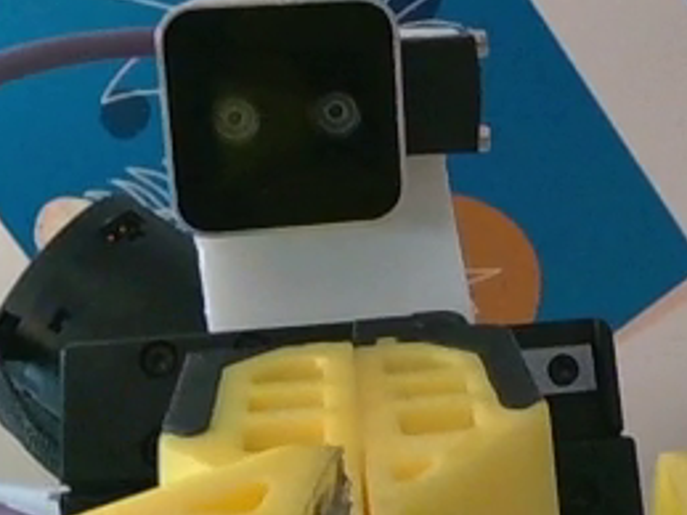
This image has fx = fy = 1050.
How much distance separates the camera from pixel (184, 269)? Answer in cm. approximately 27.8 centimetres
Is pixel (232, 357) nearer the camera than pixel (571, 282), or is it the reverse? pixel (232, 357)
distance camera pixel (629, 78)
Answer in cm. approximately 79.0 centimetres
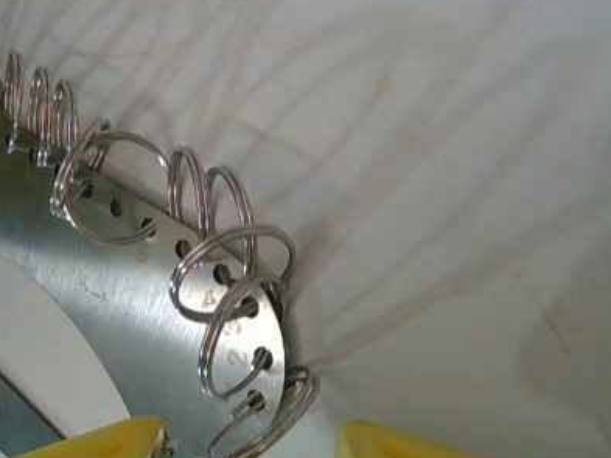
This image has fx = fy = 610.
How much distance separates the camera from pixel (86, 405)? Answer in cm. approximately 14.0 centimetres
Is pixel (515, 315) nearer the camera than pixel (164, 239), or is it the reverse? pixel (515, 315)
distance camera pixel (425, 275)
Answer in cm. approximately 10.0 centimetres
